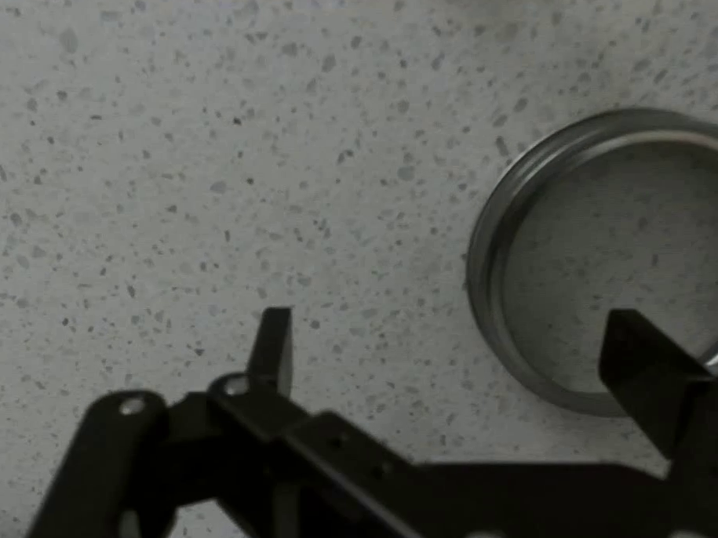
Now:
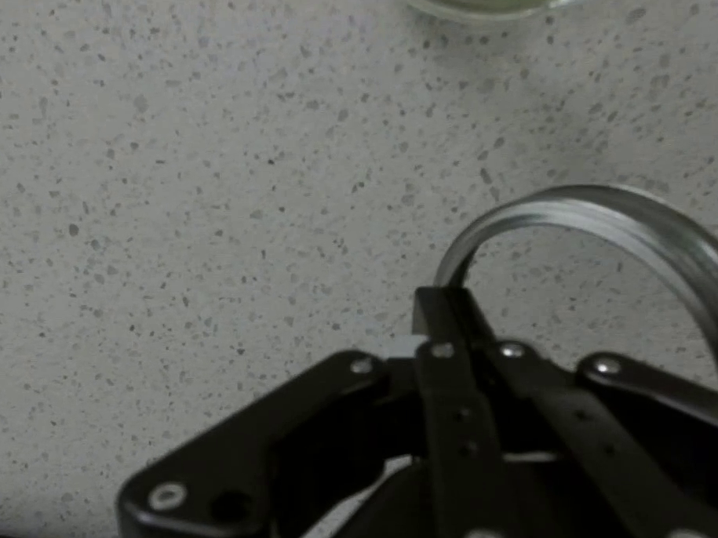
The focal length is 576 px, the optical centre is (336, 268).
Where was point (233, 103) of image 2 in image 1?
[189, 44]
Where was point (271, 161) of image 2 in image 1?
[236, 120]
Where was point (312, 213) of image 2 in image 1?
[288, 187]
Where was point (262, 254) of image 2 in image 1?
[225, 236]
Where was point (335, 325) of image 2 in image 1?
[314, 323]
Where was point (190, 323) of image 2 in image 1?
[137, 317]
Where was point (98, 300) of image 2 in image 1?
[22, 288]
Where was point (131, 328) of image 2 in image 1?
[64, 322]
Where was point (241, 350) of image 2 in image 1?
[199, 351]
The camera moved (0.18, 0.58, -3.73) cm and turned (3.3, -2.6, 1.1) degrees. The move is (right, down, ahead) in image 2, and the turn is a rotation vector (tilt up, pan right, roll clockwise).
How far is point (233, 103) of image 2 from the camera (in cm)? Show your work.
Match in image 1: (189, 44)
Lens distortion: small
Corrected for the turn = (189, 44) rotated by (-3.3, 2.6, -1.1) degrees = (215, 86)
Shift in x = 215 - 233 = -18 px
Pixels from centre = 215 - 336 = -121 px
Depth = (focal length * move right - pixels from centre * move ahead) / shift = (576 * 0.18 - (-121) * (-3.73)) / (-18) = (103.68 - 451.33) / (-18) = -347.65 / (-18) = 19.3 cm
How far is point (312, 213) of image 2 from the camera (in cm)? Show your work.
Match in image 1: (288, 187)
Lens distortion: small
Corrected for the turn = (288, 187) rotated by (-3.3, 2.6, -1.1) degrees = (313, 221)
Shift in y = 221 - 213 = 8 px, too small to triangulate
Depth by eye ≈ 20.5 cm
